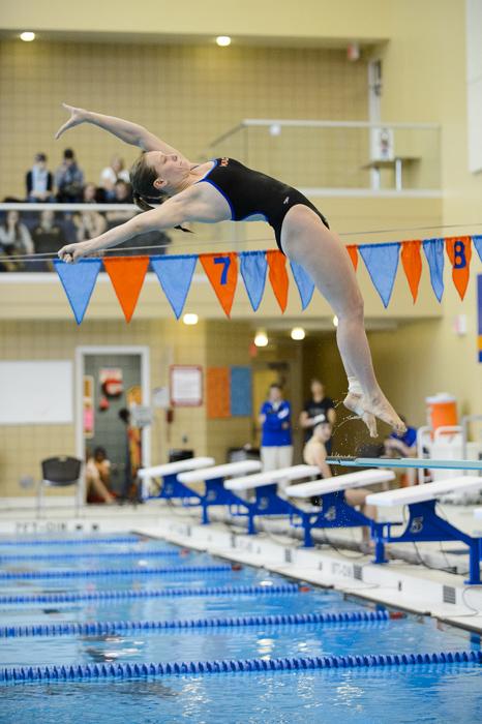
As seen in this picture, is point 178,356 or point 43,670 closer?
point 43,670

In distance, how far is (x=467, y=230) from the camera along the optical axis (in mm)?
17062

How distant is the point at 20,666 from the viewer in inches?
328

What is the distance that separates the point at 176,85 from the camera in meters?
21.3

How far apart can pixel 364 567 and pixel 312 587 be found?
52 cm

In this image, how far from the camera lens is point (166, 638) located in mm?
9492

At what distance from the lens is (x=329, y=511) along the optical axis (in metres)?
12.8

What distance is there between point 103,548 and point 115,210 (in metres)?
4.64

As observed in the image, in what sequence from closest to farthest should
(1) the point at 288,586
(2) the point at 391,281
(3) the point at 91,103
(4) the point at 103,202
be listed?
(2) the point at 391,281, (1) the point at 288,586, (4) the point at 103,202, (3) the point at 91,103

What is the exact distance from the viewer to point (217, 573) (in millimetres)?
13164

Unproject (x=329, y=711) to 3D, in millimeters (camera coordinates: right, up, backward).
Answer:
(500, -1973, -7086)

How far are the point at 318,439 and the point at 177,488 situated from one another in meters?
3.81

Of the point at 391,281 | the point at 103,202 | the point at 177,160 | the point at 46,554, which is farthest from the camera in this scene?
the point at 103,202

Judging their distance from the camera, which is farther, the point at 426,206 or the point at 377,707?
the point at 426,206

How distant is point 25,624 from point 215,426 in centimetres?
1024

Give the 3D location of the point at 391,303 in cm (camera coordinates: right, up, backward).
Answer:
(226, 88, -1886)

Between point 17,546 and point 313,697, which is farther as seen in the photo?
point 17,546

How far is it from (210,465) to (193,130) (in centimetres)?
609

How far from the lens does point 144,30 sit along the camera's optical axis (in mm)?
19922

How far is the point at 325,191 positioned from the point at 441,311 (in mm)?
2561

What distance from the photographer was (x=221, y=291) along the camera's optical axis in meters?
10.2

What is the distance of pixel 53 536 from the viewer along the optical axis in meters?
16.6

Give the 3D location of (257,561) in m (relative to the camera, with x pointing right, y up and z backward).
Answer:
(0.17, -2.15, -13.55)
